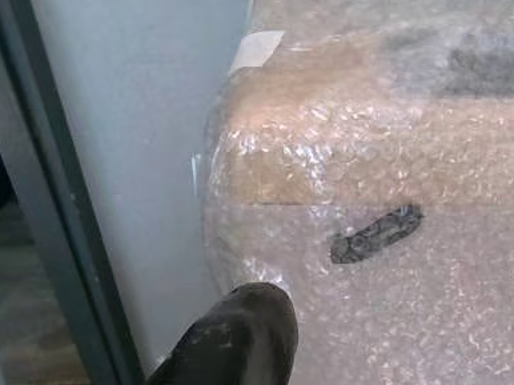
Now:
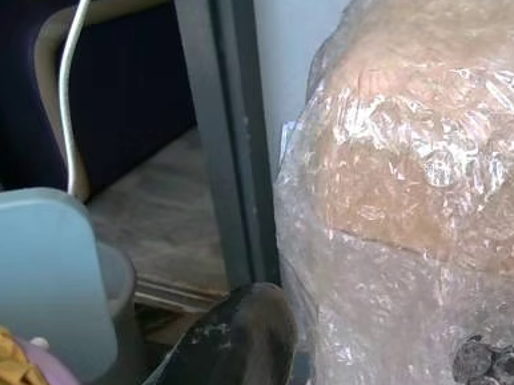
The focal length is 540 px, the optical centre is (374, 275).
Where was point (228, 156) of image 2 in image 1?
[60, 233]
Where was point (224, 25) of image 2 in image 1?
[35, 116]
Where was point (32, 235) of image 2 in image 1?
out of view
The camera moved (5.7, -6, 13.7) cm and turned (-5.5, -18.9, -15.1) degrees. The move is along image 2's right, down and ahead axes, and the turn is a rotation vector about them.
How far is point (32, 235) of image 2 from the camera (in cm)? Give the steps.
Match in image 1: out of view, so can't triangulate
Depth by eye: about 43.9 cm
